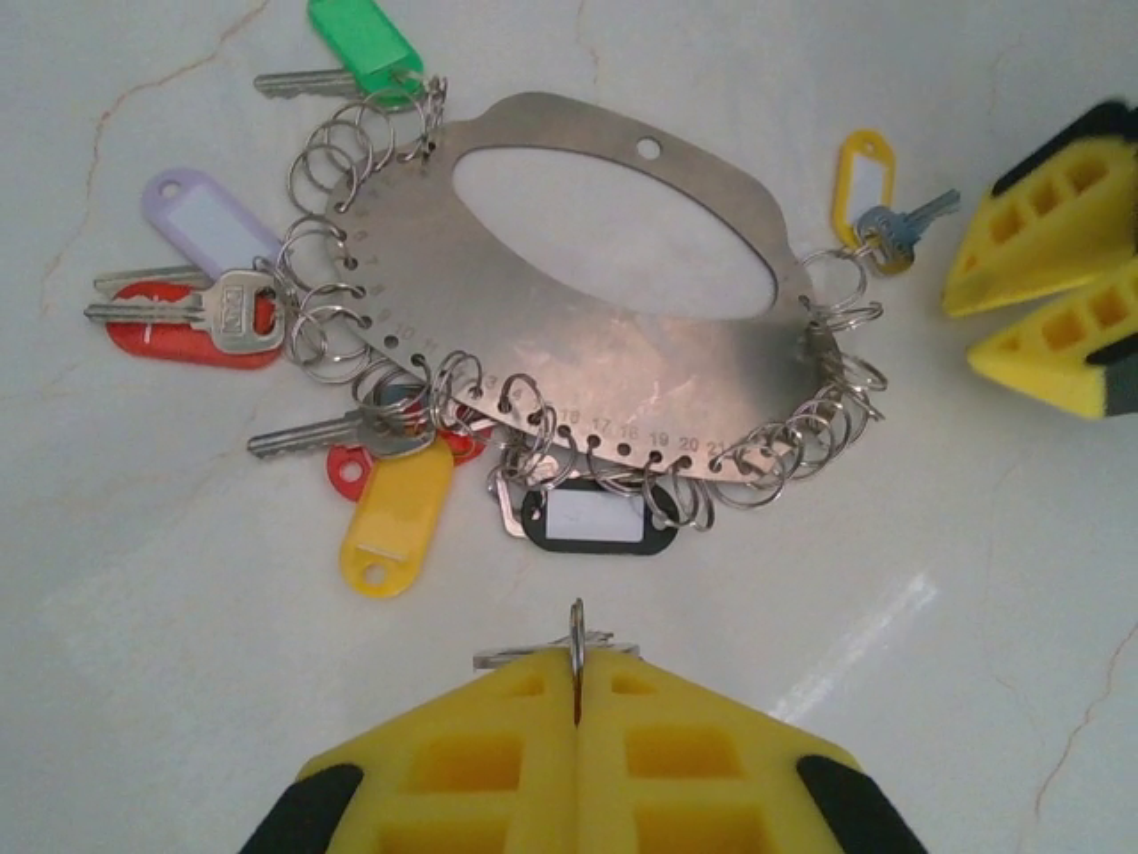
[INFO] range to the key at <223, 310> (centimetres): 19.8
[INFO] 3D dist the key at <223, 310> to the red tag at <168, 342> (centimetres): 1.7
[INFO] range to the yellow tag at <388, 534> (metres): 0.191
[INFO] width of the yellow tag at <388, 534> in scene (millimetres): 21
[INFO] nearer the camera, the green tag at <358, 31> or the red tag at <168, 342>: red tag
